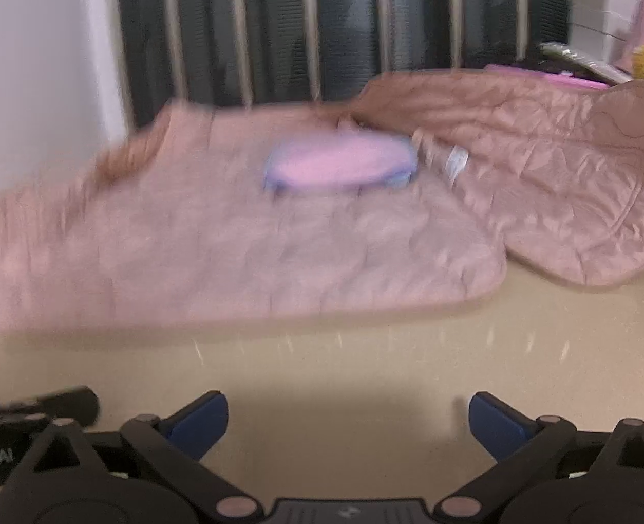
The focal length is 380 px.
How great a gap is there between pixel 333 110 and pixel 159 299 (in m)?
0.51

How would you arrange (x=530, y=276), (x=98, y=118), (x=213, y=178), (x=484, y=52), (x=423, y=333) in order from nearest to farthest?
1. (x=423, y=333)
2. (x=530, y=276)
3. (x=213, y=178)
4. (x=484, y=52)
5. (x=98, y=118)

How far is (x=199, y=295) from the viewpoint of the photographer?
0.824 feet

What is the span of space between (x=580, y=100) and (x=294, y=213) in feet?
1.19

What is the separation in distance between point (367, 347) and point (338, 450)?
0.214ft

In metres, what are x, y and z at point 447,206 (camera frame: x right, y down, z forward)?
(0.111, -0.051, 0.328)

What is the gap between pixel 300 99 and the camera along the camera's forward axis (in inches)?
27.91

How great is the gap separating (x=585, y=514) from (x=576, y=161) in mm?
410

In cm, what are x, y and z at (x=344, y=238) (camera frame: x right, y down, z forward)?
(1.7, -1.8, 29.7)

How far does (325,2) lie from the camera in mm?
610

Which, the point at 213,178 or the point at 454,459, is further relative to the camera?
the point at 213,178

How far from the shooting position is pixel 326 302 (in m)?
0.23

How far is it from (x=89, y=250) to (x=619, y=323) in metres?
0.46

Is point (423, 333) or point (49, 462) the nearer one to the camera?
point (49, 462)

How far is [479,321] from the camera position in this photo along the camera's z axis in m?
0.21

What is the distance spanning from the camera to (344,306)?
8.91 inches

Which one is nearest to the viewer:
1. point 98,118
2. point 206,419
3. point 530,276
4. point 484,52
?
point 206,419

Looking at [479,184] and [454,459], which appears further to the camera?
[479,184]

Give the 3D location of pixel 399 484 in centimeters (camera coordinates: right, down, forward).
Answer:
(3.0, 8.9, 13.4)

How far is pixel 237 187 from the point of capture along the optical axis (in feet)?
1.40

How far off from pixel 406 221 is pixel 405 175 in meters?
0.10

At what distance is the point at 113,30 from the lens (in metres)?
0.68

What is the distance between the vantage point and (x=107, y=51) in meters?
0.71
